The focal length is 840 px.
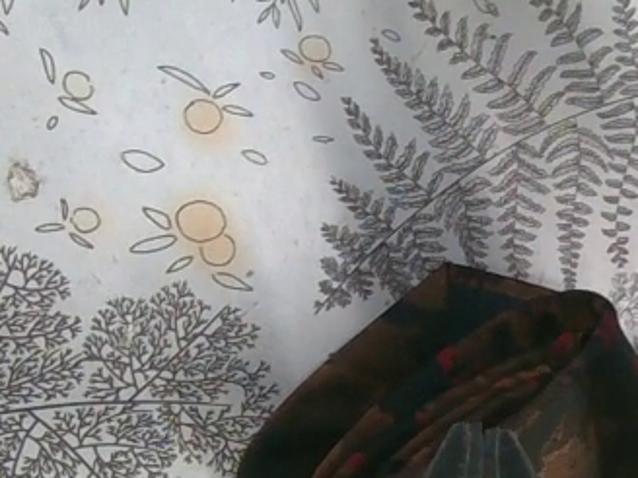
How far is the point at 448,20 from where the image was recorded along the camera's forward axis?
0.234 m

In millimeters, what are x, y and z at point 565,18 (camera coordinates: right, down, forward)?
(74, -67, 250)

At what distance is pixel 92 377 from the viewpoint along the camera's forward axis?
19.3 cm

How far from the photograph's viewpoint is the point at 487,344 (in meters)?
0.201

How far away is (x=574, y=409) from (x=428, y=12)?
0.394 ft

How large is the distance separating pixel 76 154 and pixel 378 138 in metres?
0.072

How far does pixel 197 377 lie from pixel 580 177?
0.128 m

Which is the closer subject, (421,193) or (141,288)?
(141,288)

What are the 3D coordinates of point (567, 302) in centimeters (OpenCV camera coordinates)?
(6.1, 1.5, 19.9)

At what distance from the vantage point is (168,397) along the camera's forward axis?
0.199 m

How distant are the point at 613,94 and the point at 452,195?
0.229 feet

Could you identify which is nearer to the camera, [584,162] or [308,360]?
[308,360]

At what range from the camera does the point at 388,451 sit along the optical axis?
0.188 m

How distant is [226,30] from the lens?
0.690 feet

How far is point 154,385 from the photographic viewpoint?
19.8 cm

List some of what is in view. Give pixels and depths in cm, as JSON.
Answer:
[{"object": "roll", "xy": [452, 358], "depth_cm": 19.9}]

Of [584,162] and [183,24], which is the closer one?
[183,24]

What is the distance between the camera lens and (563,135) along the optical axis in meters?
0.247
